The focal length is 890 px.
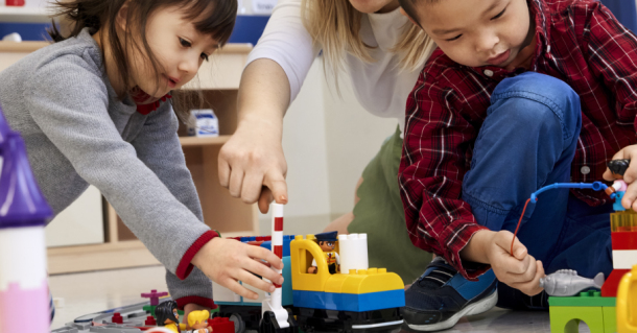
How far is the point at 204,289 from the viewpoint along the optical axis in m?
1.16

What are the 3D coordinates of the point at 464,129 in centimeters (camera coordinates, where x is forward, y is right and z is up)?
(112, 18, 5)

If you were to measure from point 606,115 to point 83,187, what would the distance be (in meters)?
0.71

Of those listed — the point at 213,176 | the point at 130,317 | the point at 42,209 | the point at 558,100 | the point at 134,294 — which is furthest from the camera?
the point at 213,176

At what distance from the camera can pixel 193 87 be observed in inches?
83.8

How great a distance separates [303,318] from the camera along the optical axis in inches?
38.2

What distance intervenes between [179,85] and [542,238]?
19.8 inches

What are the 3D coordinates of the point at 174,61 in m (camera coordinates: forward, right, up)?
(1.09, -0.18, 0.13)

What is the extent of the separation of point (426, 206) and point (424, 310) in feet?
0.42

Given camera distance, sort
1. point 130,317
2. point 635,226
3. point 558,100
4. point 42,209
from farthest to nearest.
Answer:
1. point 130,317
2. point 558,100
3. point 635,226
4. point 42,209

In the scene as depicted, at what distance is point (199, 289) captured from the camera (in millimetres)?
1162

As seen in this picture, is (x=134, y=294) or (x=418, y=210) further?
(x=134, y=294)

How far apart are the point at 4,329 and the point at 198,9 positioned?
69cm

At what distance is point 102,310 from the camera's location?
1.32 meters

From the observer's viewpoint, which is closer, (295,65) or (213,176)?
(295,65)

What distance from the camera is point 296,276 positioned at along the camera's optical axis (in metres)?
0.98

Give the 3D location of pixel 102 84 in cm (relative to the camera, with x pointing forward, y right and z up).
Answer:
(107, -26, 10)

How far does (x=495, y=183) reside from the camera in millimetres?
1032

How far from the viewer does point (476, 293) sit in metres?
1.07

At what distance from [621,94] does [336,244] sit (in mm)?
390

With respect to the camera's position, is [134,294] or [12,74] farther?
[134,294]

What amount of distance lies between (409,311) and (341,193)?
235 cm

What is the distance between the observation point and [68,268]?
2.31 metres
